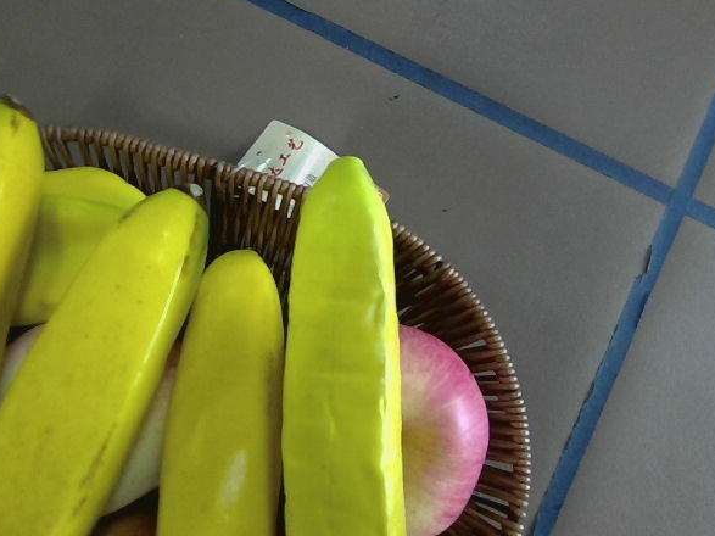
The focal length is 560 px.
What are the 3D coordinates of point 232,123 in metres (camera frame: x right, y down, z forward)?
(-0.063, -0.073, 0.283)

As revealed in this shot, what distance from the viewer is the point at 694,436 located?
28.3 centimetres

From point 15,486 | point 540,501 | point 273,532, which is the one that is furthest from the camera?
point 540,501

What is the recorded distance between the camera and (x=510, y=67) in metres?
0.295

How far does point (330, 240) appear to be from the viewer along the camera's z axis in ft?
0.560

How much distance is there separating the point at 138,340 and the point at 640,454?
24.6 centimetres

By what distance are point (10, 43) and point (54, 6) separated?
0.029m

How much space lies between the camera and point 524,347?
0.282 meters

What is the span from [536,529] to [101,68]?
31.3 cm

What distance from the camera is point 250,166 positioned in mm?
275

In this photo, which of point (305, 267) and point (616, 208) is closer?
point (305, 267)

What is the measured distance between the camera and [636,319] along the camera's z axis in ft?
0.940

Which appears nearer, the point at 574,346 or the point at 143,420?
the point at 143,420

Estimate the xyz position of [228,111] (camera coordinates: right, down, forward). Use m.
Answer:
(-0.065, -0.079, 0.283)

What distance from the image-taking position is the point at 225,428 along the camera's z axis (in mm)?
170

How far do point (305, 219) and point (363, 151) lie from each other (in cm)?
11.7

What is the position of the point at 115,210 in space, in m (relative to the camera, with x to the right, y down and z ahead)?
(-0.090, -0.022, 0.209)

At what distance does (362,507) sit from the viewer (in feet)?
0.498

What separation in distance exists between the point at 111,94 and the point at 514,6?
21.4 cm

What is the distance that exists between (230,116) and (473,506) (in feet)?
0.706

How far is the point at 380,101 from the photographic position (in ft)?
0.947

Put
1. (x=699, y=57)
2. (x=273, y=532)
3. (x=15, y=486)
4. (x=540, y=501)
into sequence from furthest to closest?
(x=699, y=57)
(x=540, y=501)
(x=273, y=532)
(x=15, y=486)
